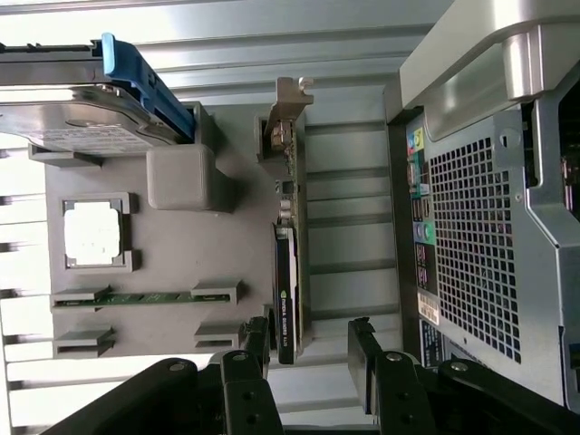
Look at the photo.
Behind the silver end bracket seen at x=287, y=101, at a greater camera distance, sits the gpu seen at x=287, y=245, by 4 cm.
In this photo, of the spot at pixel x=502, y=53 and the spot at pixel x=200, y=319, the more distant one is the spot at pixel x=200, y=319.
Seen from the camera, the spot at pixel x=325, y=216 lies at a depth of 31 cm.
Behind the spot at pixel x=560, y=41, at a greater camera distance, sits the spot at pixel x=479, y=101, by 5 cm.
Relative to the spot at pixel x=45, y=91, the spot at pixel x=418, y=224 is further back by 13 cm.
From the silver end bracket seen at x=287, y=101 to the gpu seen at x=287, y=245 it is 9 cm.
